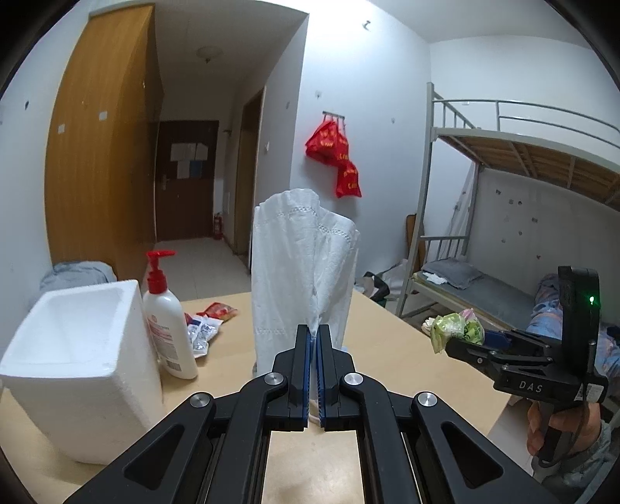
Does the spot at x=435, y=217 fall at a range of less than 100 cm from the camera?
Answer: No.
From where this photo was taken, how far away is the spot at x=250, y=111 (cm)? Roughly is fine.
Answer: Roughly 233 cm.
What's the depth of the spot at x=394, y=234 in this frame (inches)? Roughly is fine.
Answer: Roughly 91 in.
